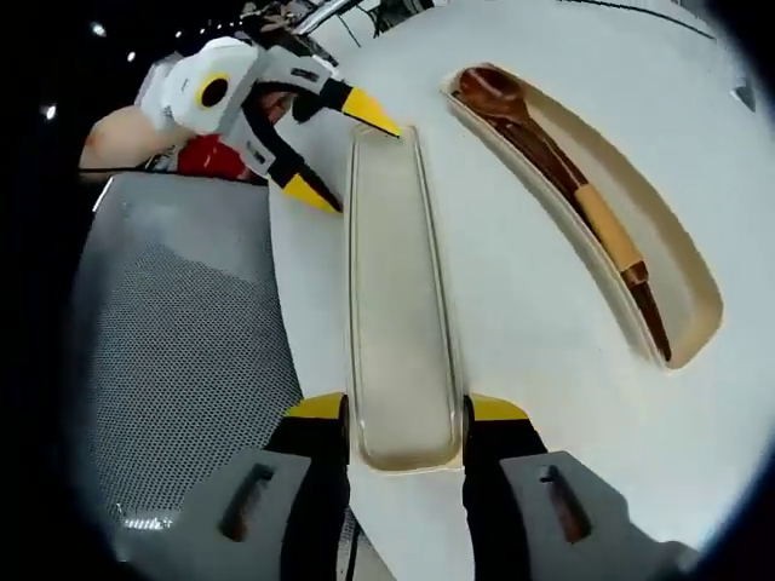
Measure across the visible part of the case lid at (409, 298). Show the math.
True span ≈ 5.3 cm
Edge pixels: (348, 300), (443, 298)
Span in the image = √((443 − 348)² + (300 − 298)²) = 95 px
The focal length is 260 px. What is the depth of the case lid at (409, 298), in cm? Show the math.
Distance = focal length × true span ÷ span in the image = 260 × 5.3 ÷ 95 = 14.5 cm
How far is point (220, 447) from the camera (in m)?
0.15
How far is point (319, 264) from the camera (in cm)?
20.9
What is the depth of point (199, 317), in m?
0.19
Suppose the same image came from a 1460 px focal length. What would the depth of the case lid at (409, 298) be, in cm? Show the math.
Distance = focal length × true span ÷ span in the image = 1460 × 5.3 ÷ 95 = 81.5 cm
